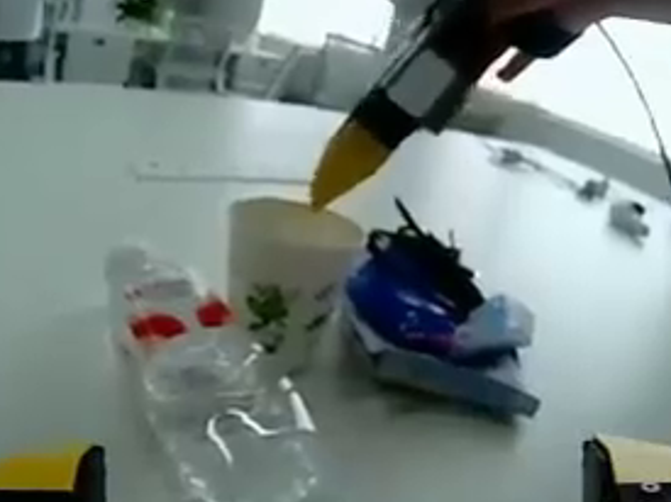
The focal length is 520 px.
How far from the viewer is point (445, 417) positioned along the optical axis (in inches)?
10.92

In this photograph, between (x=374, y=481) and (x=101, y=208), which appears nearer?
(x=374, y=481)

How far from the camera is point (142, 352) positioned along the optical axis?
0.197 meters

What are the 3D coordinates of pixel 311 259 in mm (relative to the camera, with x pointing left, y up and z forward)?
(11, -4, 246)

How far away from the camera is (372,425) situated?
25.9 centimetres

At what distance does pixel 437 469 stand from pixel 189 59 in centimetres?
336.2

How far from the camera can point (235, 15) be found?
180.71 inches

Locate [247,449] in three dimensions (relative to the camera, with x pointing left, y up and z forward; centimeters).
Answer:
(3.1, -7.2, 17.6)

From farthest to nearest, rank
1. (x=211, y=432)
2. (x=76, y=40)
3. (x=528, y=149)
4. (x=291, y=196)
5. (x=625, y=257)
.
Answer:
1. (x=76, y=40)
2. (x=528, y=149)
3. (x=625, y=257)
4. (x=291, y=196)
5. (x=211, y=432)

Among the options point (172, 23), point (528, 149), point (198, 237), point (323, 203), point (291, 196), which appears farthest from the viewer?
point (172, 23)

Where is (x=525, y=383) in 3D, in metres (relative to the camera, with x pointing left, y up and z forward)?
(-0.129, -0.091, 0.328)

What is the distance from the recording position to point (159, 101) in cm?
93.6

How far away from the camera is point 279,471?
7.06 inches

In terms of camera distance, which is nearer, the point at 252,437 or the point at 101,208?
the point at 252,437

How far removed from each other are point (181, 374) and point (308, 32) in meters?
4.138

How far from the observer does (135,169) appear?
0.532 metres

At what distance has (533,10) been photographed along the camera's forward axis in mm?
243

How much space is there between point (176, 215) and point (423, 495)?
12.88 inches

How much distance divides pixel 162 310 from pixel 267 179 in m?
0.423

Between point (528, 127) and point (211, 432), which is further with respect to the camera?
point (528, 127)

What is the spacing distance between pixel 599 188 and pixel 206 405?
4.292ft

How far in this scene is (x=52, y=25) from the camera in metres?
2.314
